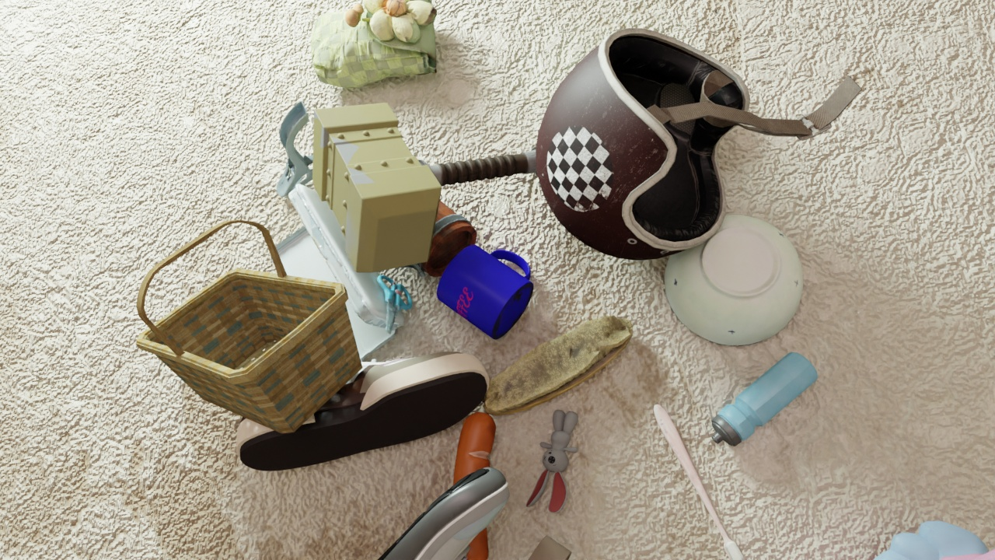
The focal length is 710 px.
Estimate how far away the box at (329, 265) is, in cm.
86.6
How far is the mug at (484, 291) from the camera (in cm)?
84.6
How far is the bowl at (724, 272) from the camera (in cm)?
79.9
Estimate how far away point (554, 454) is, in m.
0.770
